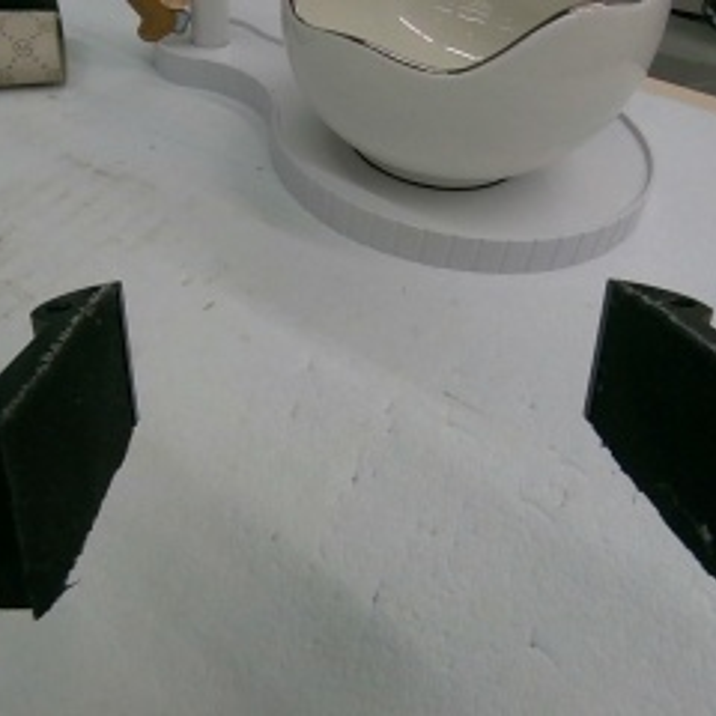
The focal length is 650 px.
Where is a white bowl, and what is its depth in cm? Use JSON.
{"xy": [460, 88], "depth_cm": 19.6}
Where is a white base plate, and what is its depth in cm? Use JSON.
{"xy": [532, 225], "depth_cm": 24.0}
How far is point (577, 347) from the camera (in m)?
0.216
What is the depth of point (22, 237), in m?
0.236
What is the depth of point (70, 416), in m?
0.087
